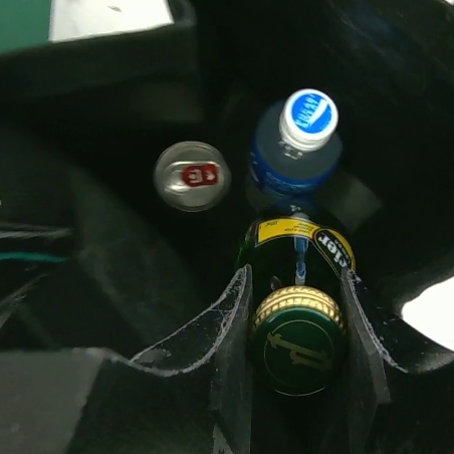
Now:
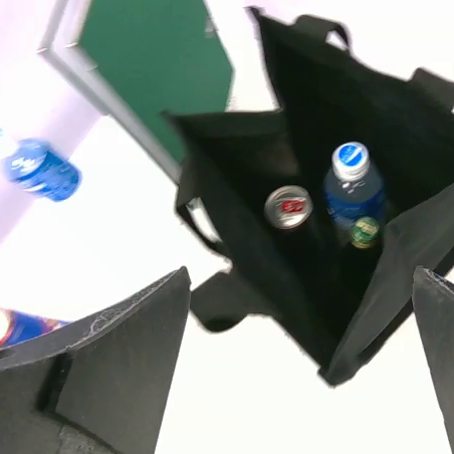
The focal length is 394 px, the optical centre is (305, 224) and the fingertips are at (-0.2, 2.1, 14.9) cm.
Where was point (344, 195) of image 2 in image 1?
[283, 165]
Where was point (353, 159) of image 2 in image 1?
[313, 120]
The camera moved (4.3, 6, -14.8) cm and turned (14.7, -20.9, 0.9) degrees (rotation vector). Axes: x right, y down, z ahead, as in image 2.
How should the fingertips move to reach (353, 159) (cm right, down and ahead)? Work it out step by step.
Same point in image 1: (313, 120)
Lens distortion: small
With the camera's turn undone = (313, 120) rotated by (-14.7, 20.9, -0.9) degrees = (462, 219)
Parallax in x = 462 - 353 = 109 px
Pixels from centre = 462 - 305 = 157 px
Depth = (focal length * move right - pixels from centre * move ahead) / parallax = (394 * 4.3 - 157 * (-14.8)) / 109 = (1694.2 - (-2323.6)) / 109 = 4017.8 / 109 = 36.9 cm
Right of the camera = (x - centre x) * depth / focal length = (353 - 305) * 36.9 / 394 = 4.5 cm
Down from the camera = (y - centre y) * depth / focal length = (159 - 224) * 36.9 / 394 = -6.1 cm
From the fingertips = (right, down, depth) - fingertips = (4.5, -6.1, 36.9) - (-0.2, 2.1, 14.9) = (4.7, -8.2, 22.0) cm
Between the fingers? no
